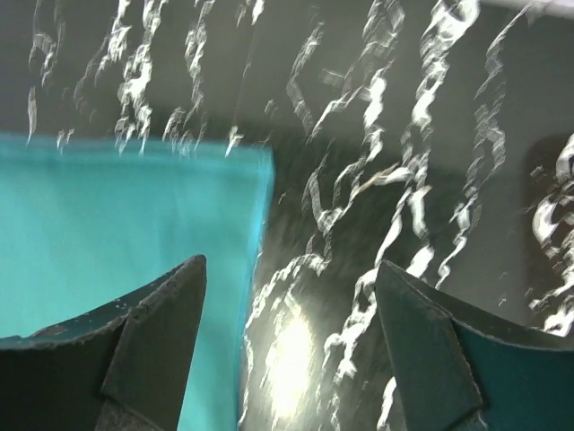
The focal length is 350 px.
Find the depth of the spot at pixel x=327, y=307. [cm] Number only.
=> 25.9
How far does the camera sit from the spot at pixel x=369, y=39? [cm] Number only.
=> 23.8
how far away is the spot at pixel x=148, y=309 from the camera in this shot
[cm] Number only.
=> 9.0
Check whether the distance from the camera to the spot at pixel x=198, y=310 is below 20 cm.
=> yes
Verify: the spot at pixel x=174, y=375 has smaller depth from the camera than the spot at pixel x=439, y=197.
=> yes
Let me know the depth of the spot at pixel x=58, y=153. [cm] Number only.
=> 26.5
